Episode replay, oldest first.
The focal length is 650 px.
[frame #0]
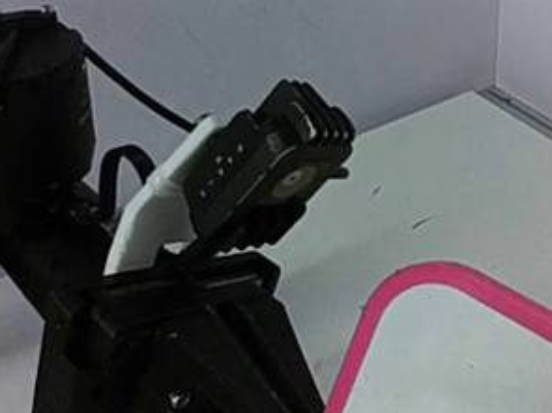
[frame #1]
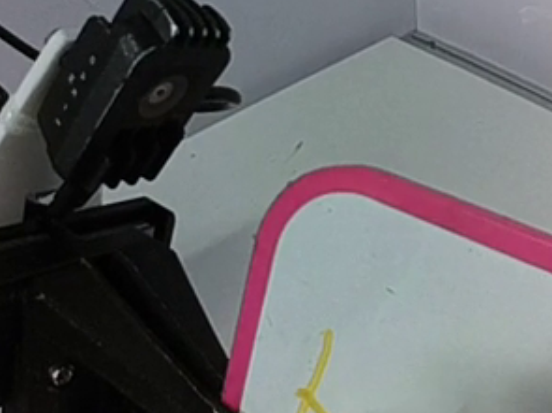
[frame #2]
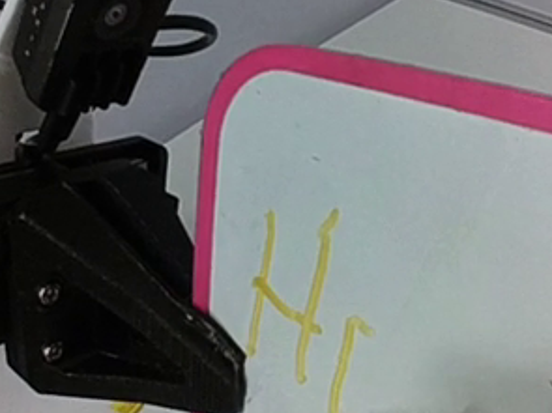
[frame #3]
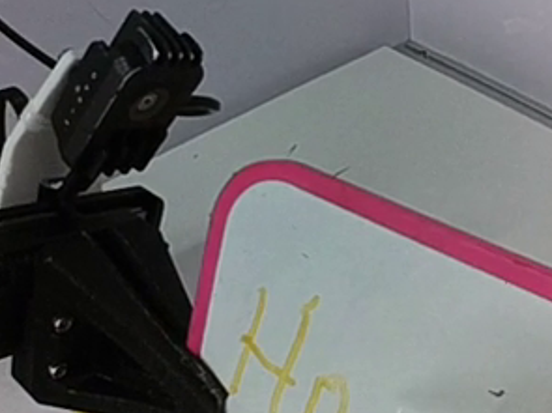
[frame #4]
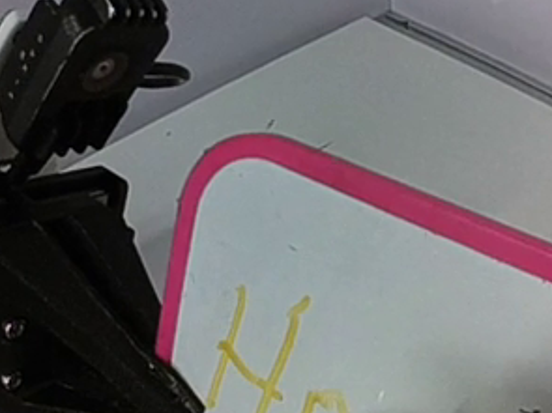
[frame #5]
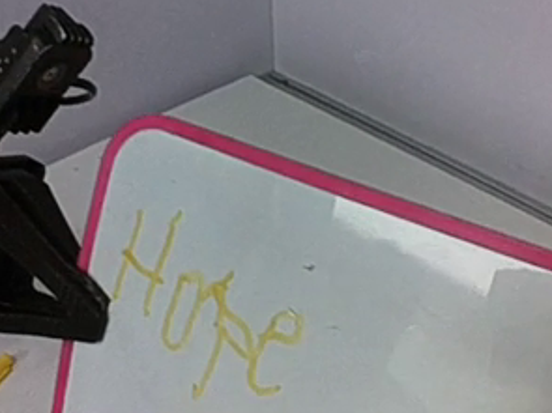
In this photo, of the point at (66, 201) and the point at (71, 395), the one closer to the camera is the point at (71, 395).
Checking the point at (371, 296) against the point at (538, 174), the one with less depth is the point at (371, 296).
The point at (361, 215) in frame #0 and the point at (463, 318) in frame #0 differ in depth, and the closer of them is the point at (463, 318) in frame #0.
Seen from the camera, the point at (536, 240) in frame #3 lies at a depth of 0.473 m.
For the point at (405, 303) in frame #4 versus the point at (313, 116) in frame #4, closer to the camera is the point at (405, 303) in frame #4.
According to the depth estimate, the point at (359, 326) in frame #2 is 0.129 m from the camera.
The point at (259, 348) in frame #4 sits 0.151 m from the camera.
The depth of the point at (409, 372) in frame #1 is 0.129 m.
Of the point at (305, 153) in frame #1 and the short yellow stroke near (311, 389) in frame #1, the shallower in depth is the short yellow stroke near (311, 389) in frame #1.
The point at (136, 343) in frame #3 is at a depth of 0.200 m.
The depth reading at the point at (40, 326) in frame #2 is 0.182 m.
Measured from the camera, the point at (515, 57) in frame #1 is 0.624 m away.
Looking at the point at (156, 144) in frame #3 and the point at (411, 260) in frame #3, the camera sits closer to the point at (411, 260) in frame #3.
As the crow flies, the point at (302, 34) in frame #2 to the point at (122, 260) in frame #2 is 0.532 m.
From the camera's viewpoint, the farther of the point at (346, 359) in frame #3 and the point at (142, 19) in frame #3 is the point at (142, 19) in frame #3.
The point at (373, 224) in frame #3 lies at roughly 0.154 m from the camera.
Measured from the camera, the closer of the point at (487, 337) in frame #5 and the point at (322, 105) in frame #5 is the point at (487, 337) in frame #5.
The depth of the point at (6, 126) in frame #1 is 0.167 m.
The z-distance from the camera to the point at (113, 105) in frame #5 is 0.739 m.
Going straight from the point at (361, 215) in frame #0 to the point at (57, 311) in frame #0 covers 0.416 m.
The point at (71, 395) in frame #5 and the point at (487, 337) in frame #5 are 0.177 m apart.
